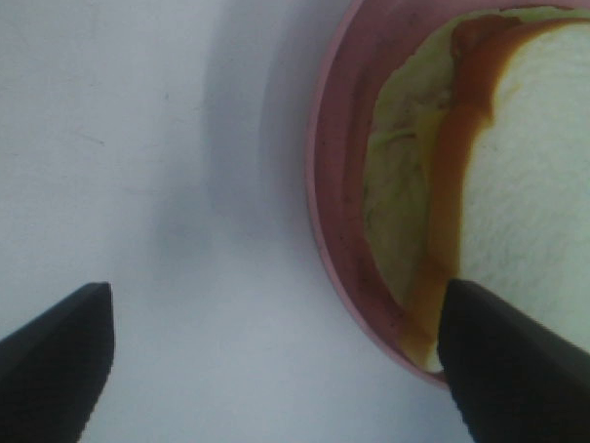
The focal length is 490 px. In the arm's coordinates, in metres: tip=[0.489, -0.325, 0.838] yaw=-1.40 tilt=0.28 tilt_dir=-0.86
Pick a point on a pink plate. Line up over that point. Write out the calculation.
Pink plate: pixel (334, 198)
Spot straight below the gripper: (224, 222)
Offset right in the picture ≈ 0.043 m
Offset up in the picture ≈ 0.010 m
Picture right, in the arm's axes = (cos(yaw), sin(yaw)) = (cos(-1.40), sin(-1.40)) = (0.170, -0.985)
Picture up, in the arm's axes = (-sin(yaw), cos(yaw)) = (0.985, 0.170)
Move = offset right * picture right + offset up * picture up = 0.043 * (0.170, -0.985) + 0.010 * (0.985, 0.170) = (0.017, -0.041) m
Goal = tip + move = (0.489, -0.325) + (0.017, -0.041) = (0.506, -0.366) m
Distance to move = sqrt(0.017^2 + (-0.041)^2) = 0.044 m
Already lined up (within 0.02 m)? 0.044 >= 0.02, so no
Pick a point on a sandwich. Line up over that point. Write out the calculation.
Sandwich: pixel (522, 171)
Spot straight below the gripper: (224, 222)
Offset right in the picture ≈ 0.100 m
Offset up in the picture ≈ 0.025 m
Picture right, in the arm's axes = (cos(yaw), sin(yaw)) = (cos(-1.40), sin(-1.40)) = (0.170, -0.985)
Picture up, in the arm's axes = (-sin(yaw), cos(yaw)) = (0.985, 0.170)
Move = offset right * picture right + offset up * picture up = 0.100 * (0.170, -0.985) + 0.025 * (0.985, 0.170) = (0.042, -0.094) m
Goal = tip + move = (0.489, -0.325) + (0.042, -0.094) = (0.531, -0.419) m
Distance to move = sqrt(0.042^2 + (-0.094)^2) = 0.103 m
Already lined up (within 0.02 m)? 0.103 >= 0.02, so no
